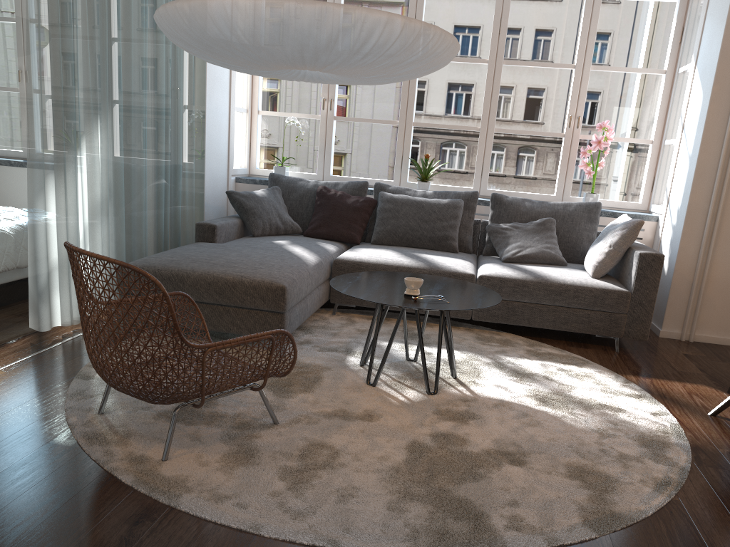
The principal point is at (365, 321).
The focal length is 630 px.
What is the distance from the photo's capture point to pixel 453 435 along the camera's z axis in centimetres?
258

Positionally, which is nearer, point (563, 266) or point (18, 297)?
point (18, 297)

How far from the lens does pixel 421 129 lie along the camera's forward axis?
5927 centimetres

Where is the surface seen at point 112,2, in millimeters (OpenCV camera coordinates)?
(-1364, -1725, 3412)

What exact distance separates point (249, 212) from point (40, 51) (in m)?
1.91

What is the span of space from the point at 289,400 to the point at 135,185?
6.30 ft

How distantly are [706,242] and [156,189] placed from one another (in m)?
3.68

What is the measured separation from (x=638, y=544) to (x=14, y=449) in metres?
2.10

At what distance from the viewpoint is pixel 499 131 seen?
5.26 m

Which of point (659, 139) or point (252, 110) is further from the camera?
point (252, 110)

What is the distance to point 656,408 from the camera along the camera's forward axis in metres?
3.07

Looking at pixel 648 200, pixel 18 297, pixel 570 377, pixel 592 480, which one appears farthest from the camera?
pixel 648 200

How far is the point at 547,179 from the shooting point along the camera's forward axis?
55402 mm

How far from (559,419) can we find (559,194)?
9.76ft

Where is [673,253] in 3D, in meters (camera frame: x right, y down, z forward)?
(2.17, -0.47, 4.44)

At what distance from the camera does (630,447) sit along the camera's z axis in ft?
8.56

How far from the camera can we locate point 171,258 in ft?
11.7

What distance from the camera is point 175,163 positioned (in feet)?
14.2

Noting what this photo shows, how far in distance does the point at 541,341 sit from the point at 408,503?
235cm

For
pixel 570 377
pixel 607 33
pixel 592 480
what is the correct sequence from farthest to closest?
pixel 607 33
pixel 570 377
pixel 592 480

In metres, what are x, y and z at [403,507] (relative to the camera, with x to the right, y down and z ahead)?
(0.13, 0.60, 2.03)

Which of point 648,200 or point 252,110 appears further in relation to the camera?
point 252,110

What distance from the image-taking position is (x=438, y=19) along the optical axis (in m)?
56.8
